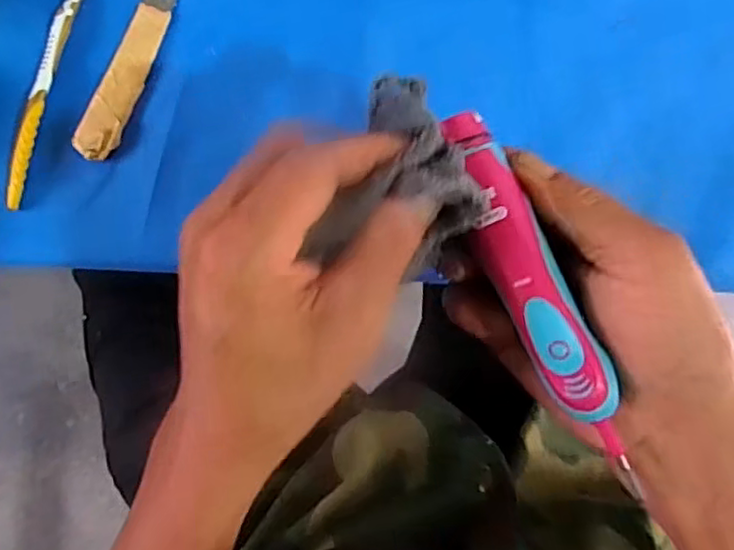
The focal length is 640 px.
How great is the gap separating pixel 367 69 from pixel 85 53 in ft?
0.522

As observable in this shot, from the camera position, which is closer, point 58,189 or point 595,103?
point 58,189

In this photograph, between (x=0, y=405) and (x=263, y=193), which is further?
(x=0, y=405)

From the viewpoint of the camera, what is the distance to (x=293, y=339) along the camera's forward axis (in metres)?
0.218

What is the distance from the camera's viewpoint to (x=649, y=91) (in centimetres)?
36.8

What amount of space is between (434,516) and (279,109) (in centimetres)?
22.9

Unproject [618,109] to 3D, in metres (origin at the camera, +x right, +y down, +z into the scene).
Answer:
(0.129, -0.089, 0.365)

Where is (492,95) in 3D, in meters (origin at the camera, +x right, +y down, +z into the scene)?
(0.064, -0.098, 0.358)

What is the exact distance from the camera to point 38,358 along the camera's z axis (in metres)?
0.912

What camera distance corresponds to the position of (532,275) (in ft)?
0.854

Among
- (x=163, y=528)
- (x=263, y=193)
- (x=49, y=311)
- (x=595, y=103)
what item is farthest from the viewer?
(x=49, y=311)

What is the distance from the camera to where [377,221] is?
0.226 meters

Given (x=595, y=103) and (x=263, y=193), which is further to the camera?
(x=595, y=103)

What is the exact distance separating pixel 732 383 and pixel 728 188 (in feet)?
0.494

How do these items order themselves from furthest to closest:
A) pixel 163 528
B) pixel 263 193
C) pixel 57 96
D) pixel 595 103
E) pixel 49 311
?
pixel 49 311 > pixel 595 103 > pixel 57 96 > pixel 163 528 > pixel 263 193

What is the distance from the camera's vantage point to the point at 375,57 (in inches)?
13.82

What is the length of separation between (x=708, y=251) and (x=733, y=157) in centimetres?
5.1

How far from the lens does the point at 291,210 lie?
209mm

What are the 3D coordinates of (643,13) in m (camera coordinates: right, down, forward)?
(0.143, -0.141, 0.367)

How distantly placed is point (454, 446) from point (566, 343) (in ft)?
0.491

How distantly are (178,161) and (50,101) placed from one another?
79mm

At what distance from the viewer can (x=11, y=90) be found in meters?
0.330

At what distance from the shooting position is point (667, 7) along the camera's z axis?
0.368 metres
